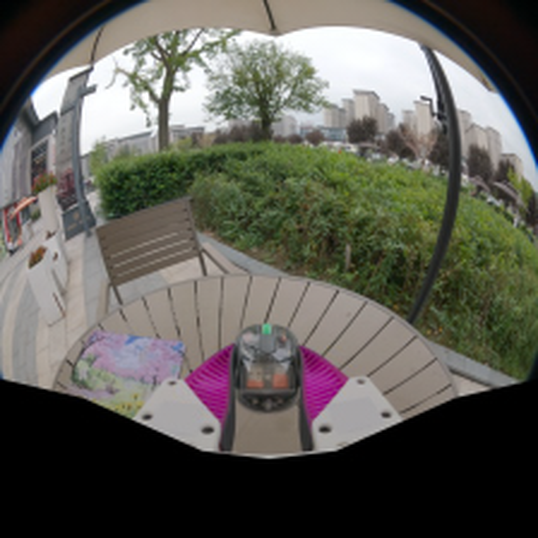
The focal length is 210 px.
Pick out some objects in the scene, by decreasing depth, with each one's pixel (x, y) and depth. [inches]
- brown slatted chair: [152, 238]; 34.3 in
- colorful floral cloth: [116, 373]; 10.8 in

